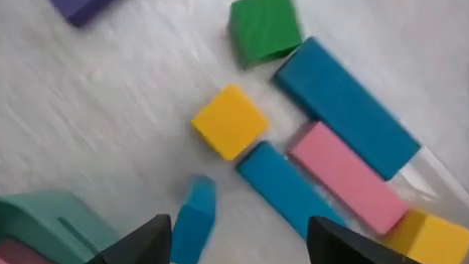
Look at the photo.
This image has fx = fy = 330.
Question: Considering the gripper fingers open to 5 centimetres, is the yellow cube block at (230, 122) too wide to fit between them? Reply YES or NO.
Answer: NO

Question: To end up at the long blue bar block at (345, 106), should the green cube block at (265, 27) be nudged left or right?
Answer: Right

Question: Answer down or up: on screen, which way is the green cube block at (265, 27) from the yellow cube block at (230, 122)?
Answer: Up

